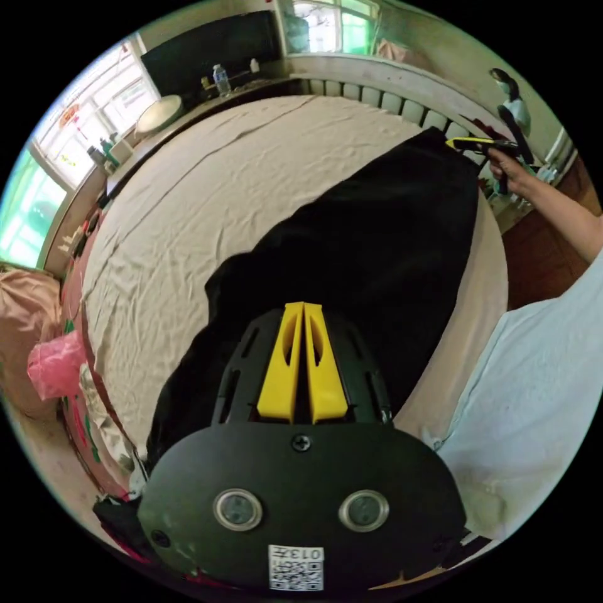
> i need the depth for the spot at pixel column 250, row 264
around 24 cm
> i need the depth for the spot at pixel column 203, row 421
around 21 cm
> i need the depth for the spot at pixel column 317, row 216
around 27 cm
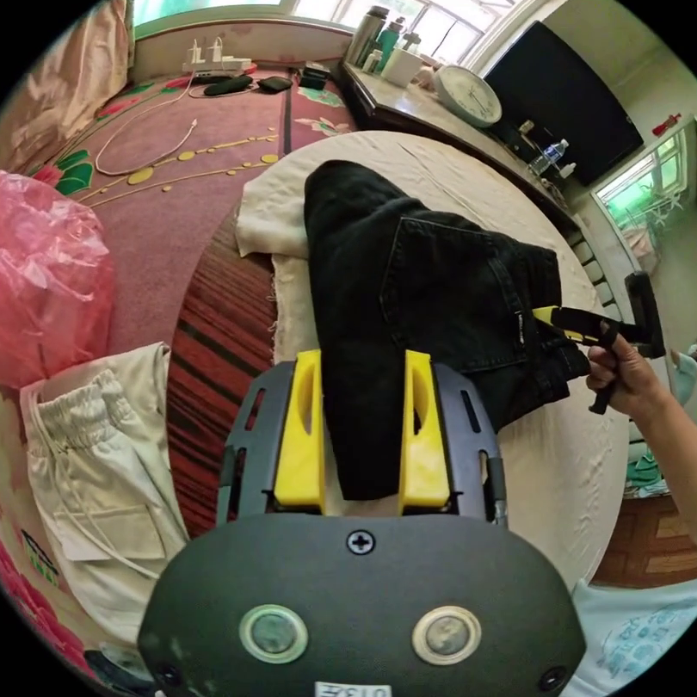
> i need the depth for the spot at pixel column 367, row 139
around 42 cm
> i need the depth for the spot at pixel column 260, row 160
around 41 cm
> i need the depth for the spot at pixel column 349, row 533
around 5 cm
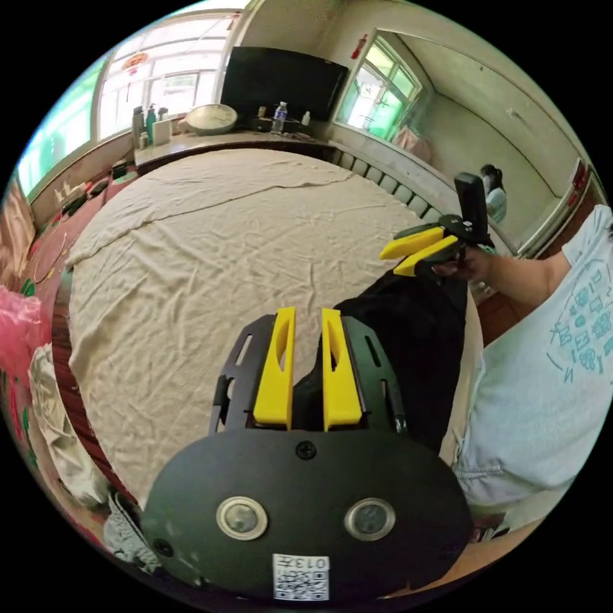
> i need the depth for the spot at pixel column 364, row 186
around 83 cm
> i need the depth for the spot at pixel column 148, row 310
around 24 cm
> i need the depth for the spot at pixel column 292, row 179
around 61 cm
